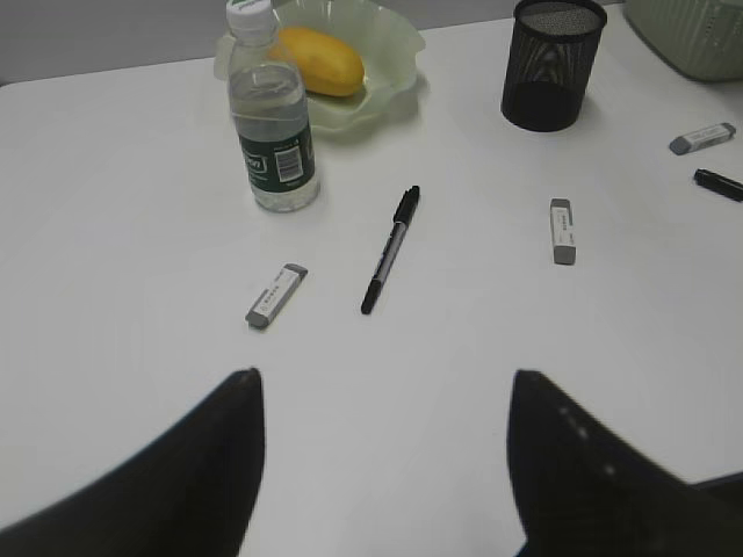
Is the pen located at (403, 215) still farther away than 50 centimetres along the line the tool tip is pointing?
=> no
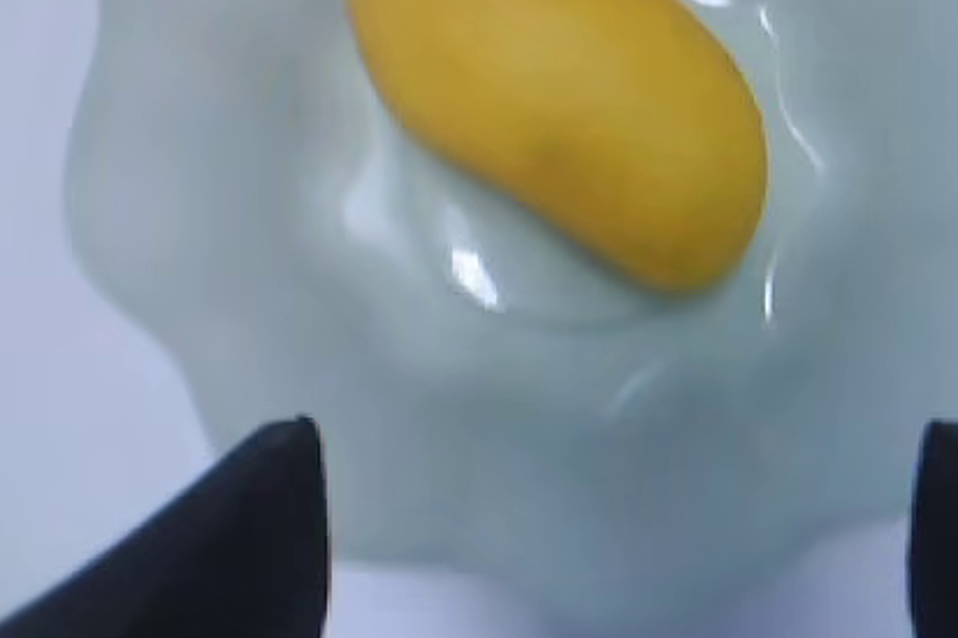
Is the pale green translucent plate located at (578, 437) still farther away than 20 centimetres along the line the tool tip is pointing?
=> no
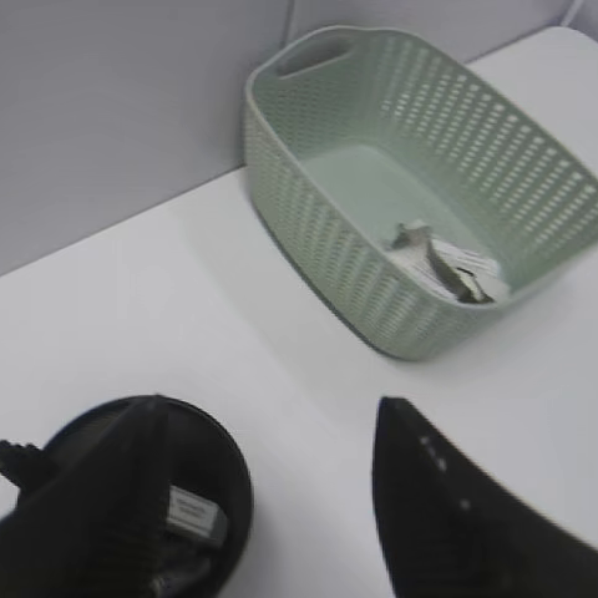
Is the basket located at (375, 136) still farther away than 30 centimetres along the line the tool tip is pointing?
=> yes
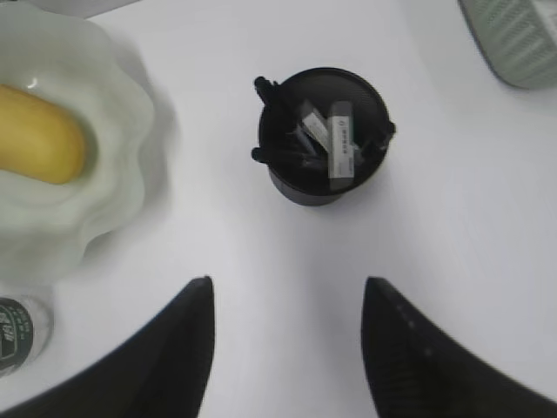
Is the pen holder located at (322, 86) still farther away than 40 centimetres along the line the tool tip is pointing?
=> no
